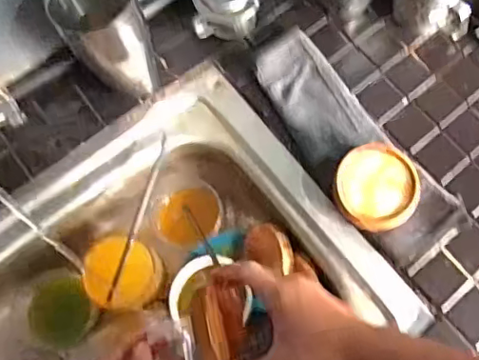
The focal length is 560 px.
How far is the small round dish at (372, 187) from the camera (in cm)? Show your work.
Opposite edges: (377, 142), (377, 233)
True size ≈ 10.2 cm
Size in the image = 233 - 142 = 91 px
Depth = focal length × true size / size in the image = 560 × 10.2 / 91 = 62.8 cm
